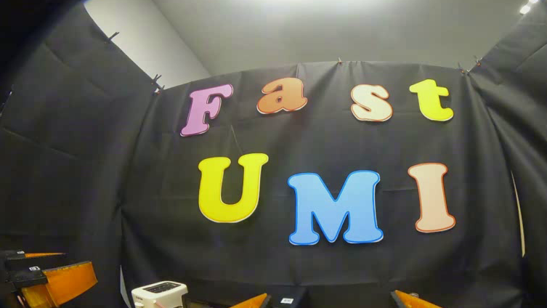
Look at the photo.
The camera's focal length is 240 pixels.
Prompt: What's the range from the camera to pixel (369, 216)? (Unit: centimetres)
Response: That's 68.9 centimetres.

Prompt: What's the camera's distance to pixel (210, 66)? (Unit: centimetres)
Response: Around 256.7 centimetres.

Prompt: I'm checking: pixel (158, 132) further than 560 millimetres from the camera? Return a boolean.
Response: true

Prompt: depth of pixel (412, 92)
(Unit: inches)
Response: About 33.7 inches.

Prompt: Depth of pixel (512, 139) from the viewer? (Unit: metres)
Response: Approximately 0.549 metres.

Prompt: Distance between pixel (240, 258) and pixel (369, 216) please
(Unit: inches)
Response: 19.4 inches

